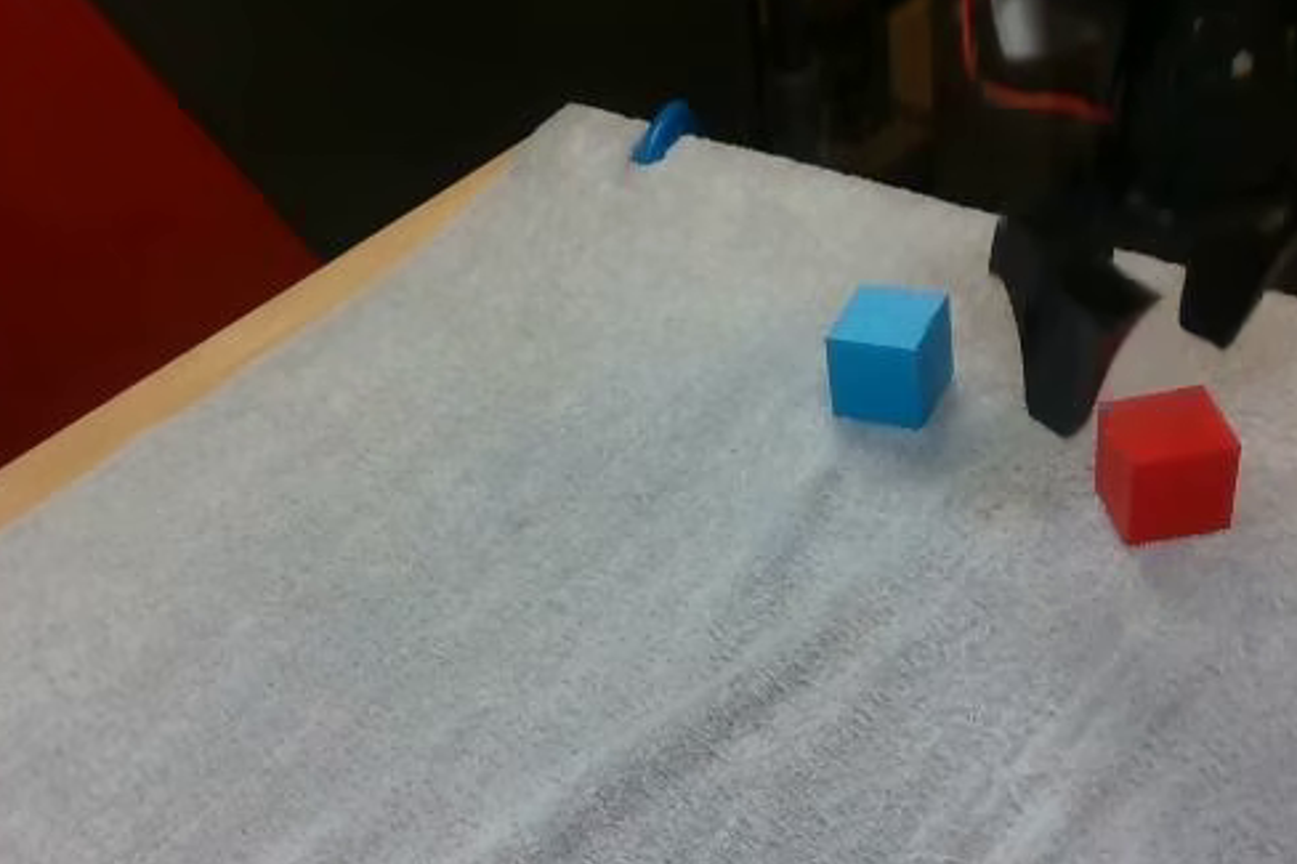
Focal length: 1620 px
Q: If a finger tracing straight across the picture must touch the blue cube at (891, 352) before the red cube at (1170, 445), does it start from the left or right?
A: Left
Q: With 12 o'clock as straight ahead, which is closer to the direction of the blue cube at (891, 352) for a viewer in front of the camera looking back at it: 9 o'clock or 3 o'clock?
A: 9 o'clock
